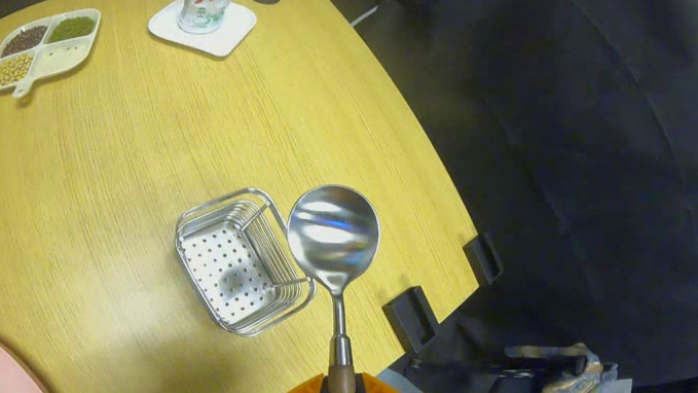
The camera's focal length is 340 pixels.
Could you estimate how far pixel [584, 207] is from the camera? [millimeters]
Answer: approximately 672mm
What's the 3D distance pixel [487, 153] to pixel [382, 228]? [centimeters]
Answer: approximately 51cm
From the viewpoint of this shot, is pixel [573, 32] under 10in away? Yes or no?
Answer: no
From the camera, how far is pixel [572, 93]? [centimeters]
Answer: approximately 56cm
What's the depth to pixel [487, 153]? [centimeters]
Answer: approximately 79cm
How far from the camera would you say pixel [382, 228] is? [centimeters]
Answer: approximately 41cm
